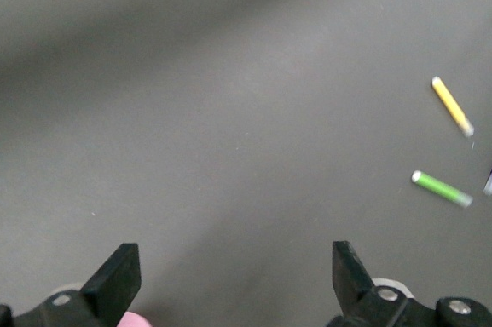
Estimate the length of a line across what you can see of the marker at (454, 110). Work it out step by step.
Actual size ≈ 14.1 cm
Opposite edges: (433, 78), (471, 135)
Size in the image = √((471 − 433)² + (135 − 78)²) = 69 px
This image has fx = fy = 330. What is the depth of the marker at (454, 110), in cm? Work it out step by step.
Distance from the camera = focal length × actual size / size in the image = 330 × 14.1 / 69 = 67.4 cm
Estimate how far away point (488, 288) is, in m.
0.575
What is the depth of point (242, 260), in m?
0.430
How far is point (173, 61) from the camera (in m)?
0.472
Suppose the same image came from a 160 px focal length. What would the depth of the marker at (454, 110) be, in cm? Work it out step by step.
Distance from the camera = focal length × actual size / size in the image = 160 × 14.1 / 69 = 32.7 cm
